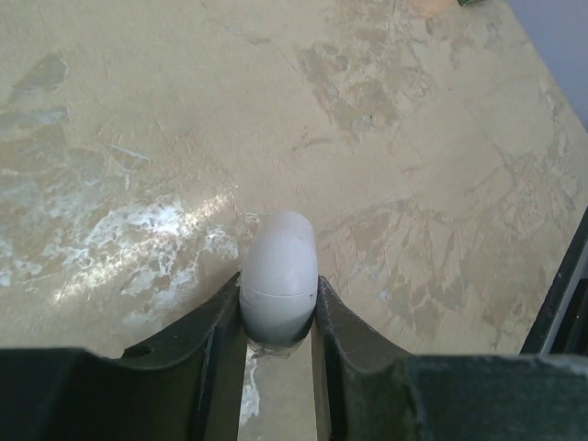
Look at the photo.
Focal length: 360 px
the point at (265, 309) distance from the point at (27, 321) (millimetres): 111
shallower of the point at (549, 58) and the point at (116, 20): point at (116, 20)
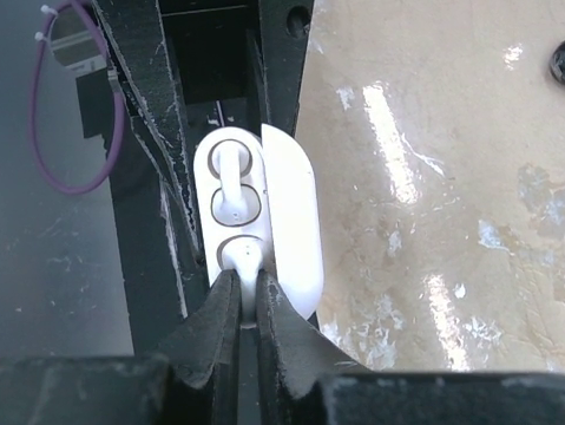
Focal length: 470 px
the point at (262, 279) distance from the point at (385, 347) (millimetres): 244
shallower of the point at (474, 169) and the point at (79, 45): point at (474, 169)
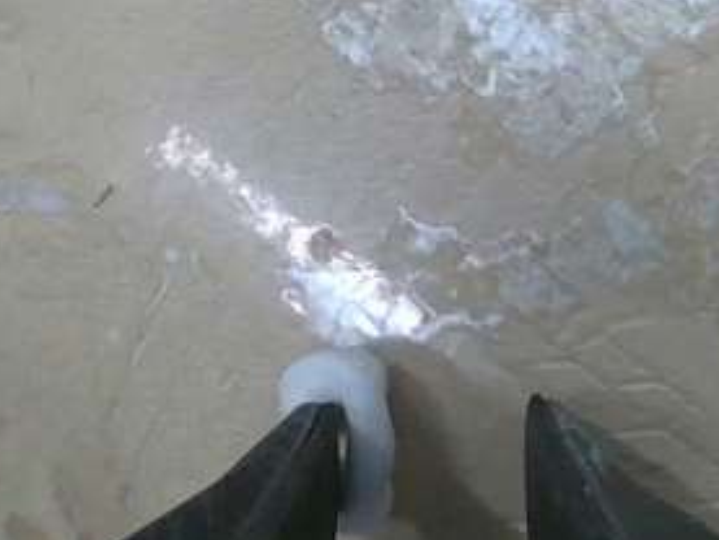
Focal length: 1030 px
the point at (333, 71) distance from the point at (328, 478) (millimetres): 66
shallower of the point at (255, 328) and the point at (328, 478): point at (328, 478)
